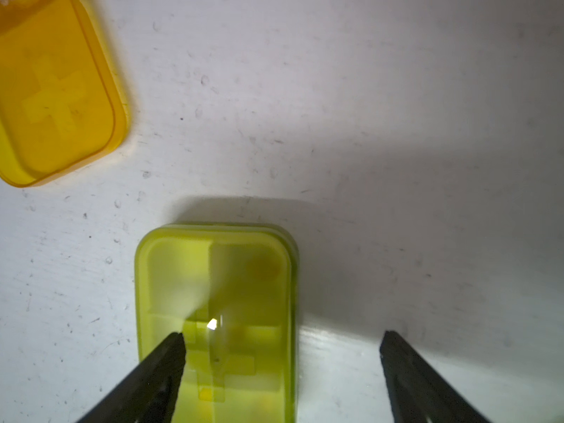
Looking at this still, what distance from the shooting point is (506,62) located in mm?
91

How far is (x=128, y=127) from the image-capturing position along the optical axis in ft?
0.371

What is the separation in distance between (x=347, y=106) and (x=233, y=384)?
0.396ft

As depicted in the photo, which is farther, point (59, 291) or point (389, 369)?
point (59, 291)

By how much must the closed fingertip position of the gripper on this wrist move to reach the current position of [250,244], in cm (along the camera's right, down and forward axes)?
(-1.4, -3.7, 0.0)

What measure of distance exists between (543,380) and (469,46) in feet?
0.454

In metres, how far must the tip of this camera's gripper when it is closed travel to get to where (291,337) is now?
0.006

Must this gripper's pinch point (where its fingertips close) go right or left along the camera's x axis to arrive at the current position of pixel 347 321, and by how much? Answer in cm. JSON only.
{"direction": "right", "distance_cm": 3.0}

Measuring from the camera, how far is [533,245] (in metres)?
0.099

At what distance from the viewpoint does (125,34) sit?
4.24 inches

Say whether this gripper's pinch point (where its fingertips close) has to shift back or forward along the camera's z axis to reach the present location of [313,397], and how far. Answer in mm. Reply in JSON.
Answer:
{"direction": "forward", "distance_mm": 25}

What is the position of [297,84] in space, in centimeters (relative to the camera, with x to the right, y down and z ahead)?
(0.7, -5.1, 10.1)

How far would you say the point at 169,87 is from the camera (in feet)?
0.354

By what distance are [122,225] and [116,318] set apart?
0.049 meters

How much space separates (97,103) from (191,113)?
45 millimetres

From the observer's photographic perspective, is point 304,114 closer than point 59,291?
Yes

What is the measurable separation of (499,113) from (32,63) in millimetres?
209

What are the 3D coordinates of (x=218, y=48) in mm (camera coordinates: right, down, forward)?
(-27, -66, 103)

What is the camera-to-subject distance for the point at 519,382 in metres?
0.107

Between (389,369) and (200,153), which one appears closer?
(389,369)

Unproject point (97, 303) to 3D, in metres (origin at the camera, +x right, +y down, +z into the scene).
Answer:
(-0.099, 0.046, 0.129)

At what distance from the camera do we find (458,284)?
0.344 ft

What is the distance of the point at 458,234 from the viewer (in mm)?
102

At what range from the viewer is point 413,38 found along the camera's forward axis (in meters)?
0.094

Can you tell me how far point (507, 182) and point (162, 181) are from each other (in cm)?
15.2
